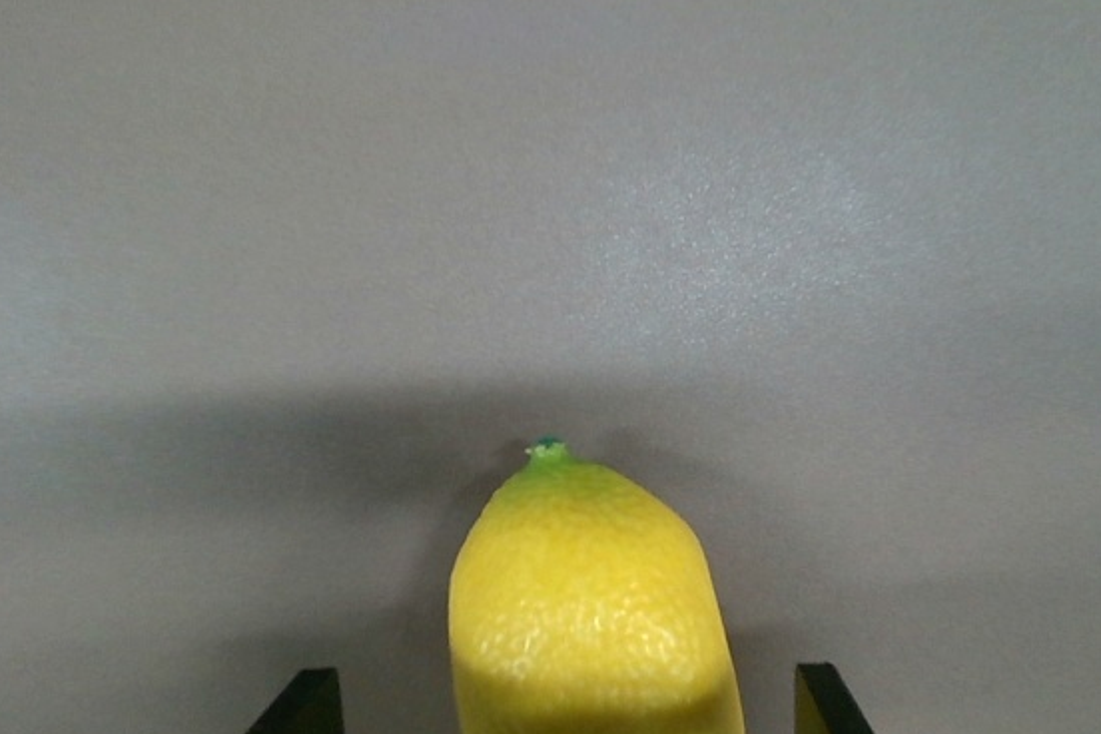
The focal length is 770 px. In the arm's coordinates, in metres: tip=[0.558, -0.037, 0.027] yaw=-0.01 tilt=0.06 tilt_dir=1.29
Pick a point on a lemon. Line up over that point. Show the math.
Lemon: at (593, 663)
Where the gripper would land: (569, 677)
Offset right in the picture ≈ 0.006 m
Offset up in the picture ≈ 0.014 m
Picture right, in the arm's axes = (cos(yaw), sin(yaw)) = (cos(-0.01), sin(-0.01)) = (1.000, -0.010)
Picture up, in the arm's axes = (-sin(yaw), cos(yaw)) = (0.010, 1.000)
Move = offset right * picture right + offset up * picture up = 0.006 * (1.000, -0.010) + 0.014 * (0.010, 1.000) = (0.006, 0.014) m
Goal = tip + move = (0.558, -0.037) + (0.006, 0.014) = (0.564, -0.023) m
Length of the move = sqrt(0.006^2 + 0.014^2) = 0.015 m
Lined up to begin with (within 0.02 m)? 0.015 < 0.02, so yes
